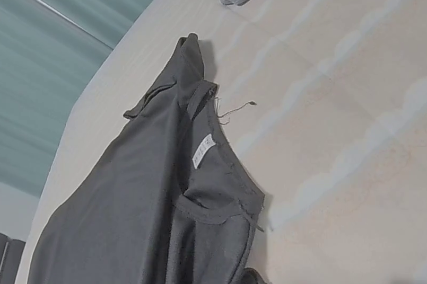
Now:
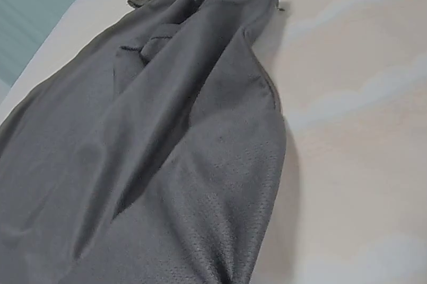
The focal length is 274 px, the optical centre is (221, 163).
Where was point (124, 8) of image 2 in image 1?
[122, 120]
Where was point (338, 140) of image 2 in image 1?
[321, 223]
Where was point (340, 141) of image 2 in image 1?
[323, 224]
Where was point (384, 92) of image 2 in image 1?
[349, 170]
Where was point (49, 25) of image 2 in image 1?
[56, 132]
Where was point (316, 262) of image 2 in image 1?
out of view
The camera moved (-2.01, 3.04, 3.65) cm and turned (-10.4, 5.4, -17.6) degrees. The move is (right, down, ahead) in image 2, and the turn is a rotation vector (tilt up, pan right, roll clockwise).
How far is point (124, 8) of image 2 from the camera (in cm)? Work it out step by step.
In image 1: (122, 120)
Lens distortion: too large to triangulate
Estimated depth ≈ 43.9 cm
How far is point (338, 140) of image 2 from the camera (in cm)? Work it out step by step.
In image 1: (321, 223)
Lens distortion: too large to triangulate
Estimated depth ≈ 11.9 cm
